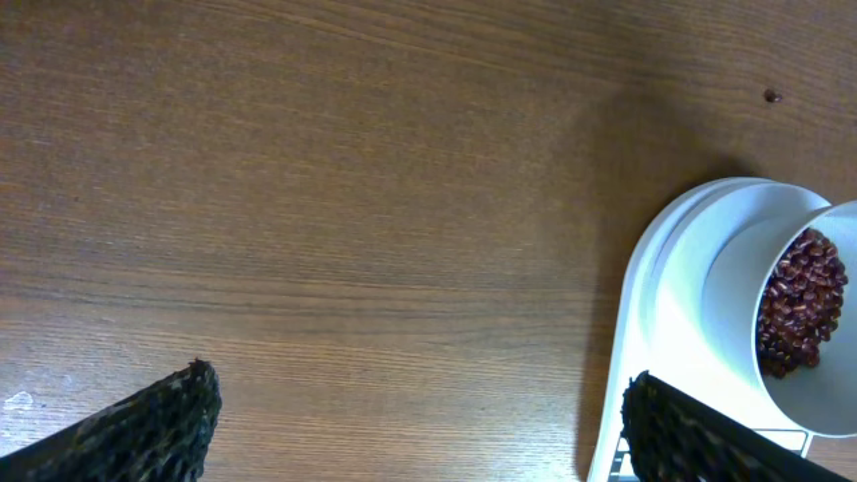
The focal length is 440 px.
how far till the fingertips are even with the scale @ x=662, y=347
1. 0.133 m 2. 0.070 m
1
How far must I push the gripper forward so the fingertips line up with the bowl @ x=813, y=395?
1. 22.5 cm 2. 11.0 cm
2
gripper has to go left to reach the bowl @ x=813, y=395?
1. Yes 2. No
2
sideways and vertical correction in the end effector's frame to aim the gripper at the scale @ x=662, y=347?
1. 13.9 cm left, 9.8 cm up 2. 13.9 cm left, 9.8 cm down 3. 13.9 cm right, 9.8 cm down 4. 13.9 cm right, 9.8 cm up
3
